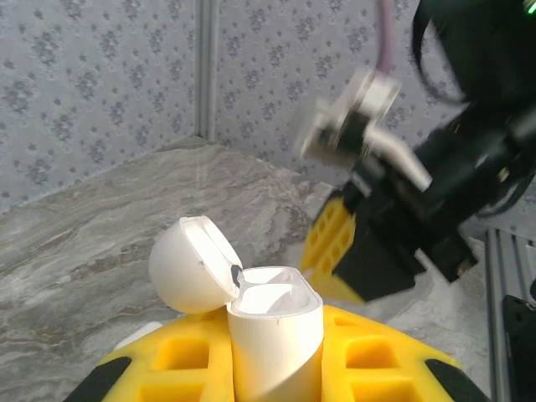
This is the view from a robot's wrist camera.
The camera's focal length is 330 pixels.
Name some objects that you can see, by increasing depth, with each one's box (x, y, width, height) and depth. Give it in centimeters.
1. white plastic object: [227, 266, 96, 136], 6.3 cm
2. white plastic object: [148, 216, 95, 98], 6.4 cm
3. white plastic object: [363, 126, 69, 65], 18.0 cm
4. white plastic object: [114, 322, 48, 28], 36.2 cm

